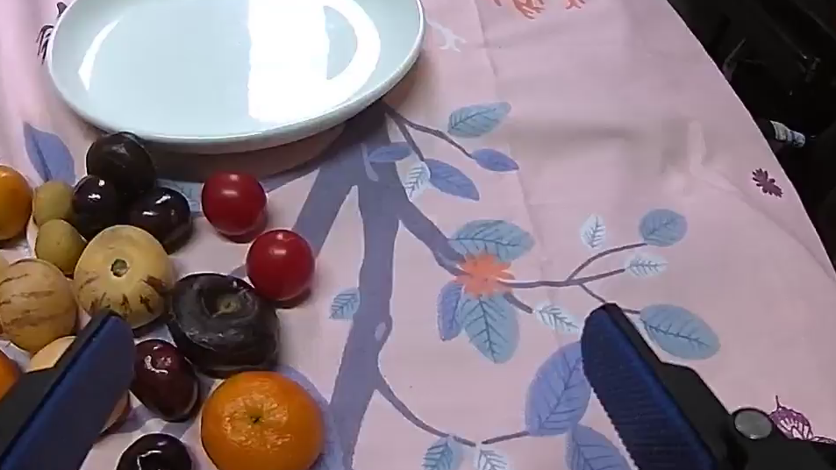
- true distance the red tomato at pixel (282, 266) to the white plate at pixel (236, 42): 19.6 centimeters
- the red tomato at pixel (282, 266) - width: 3.0 centimeters
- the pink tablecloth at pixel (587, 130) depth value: 31.5 centimeters
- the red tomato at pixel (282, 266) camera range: 22.5 centimeters
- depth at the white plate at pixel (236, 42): 36.5 centimeters
